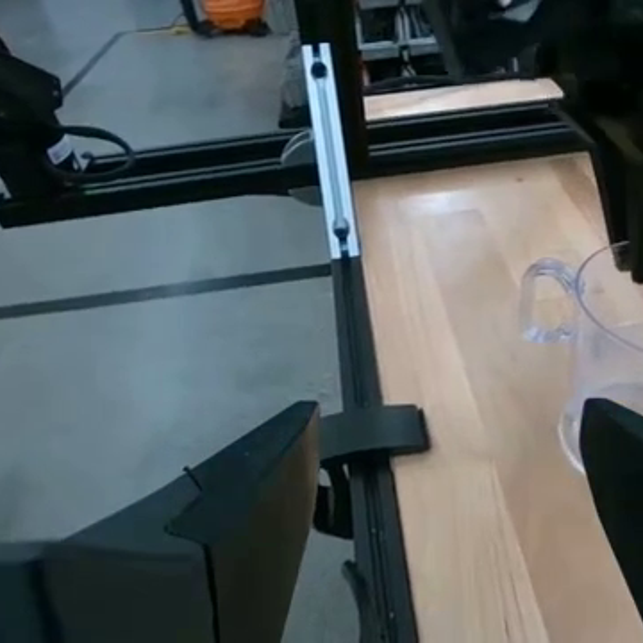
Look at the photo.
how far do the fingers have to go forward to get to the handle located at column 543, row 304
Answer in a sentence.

The forward offset of the handle located at column 543, row 304 from the gripper's fingertips along the approach axis is 0.23 meters.

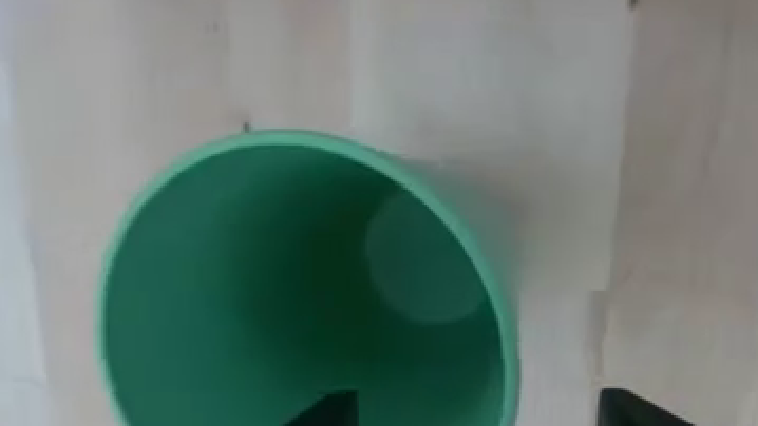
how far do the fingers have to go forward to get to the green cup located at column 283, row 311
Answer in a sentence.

The forward offset of the green cup located at column 283, row 311 from the gripper's fingertips along the approach axis is 0.08 meters.

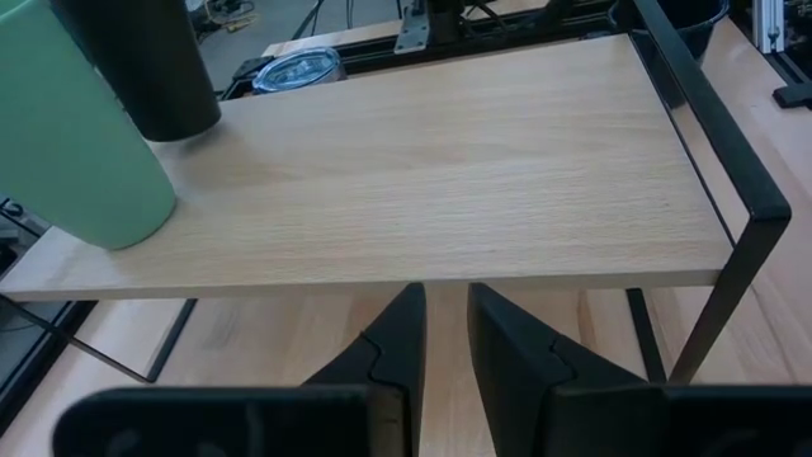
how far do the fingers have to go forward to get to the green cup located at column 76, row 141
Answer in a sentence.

The forward offset of the green cup located at column 76, row 141 from the gripper's fingertips along the approach axis is 0.11 meters.

